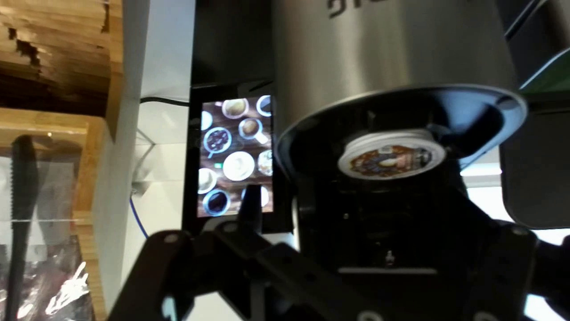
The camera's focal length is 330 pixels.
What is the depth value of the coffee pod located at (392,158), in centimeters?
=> About 16.3 cm.
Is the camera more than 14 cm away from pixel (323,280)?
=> No.
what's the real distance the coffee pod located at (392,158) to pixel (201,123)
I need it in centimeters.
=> About 15.8 cm.
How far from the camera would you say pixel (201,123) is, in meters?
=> About 0.261 m.
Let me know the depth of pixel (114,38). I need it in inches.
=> About 8.6 in.
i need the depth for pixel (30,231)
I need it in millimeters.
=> About 209 mm.
